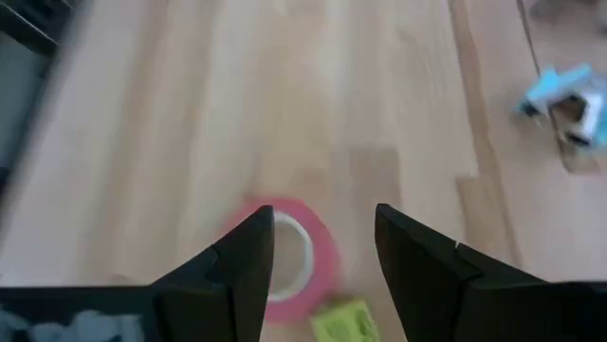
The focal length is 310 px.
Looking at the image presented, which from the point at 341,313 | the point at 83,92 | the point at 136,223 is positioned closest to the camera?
the point at 341,313

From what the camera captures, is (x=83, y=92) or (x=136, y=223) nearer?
(x=136, y=223)

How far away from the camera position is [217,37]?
0.772 feet

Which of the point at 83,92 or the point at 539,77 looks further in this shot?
the point at 83,92

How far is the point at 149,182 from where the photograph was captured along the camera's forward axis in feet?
0.659

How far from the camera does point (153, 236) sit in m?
0.188

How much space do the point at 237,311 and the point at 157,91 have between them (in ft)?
0.677

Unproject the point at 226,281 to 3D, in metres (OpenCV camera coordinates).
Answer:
(-0.015, 0.022, 0.060)

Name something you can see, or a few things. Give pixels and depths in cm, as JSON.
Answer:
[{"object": "yellow-green stapler", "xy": [341, 321], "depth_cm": 15.2}, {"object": "tape roll", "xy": [285, 256], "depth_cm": 17.1}]

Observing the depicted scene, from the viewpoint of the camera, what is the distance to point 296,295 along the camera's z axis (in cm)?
16.3

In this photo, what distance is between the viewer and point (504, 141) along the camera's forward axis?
0.566 feet

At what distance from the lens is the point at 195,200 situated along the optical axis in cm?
19.1

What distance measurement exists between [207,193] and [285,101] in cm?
7.8

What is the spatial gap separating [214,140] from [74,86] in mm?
137

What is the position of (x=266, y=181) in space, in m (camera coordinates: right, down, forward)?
(-0.021, 0.007, 0.188)

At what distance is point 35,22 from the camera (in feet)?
0.794

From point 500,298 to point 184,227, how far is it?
0.565ft

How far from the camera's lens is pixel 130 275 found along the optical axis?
0.181 metres
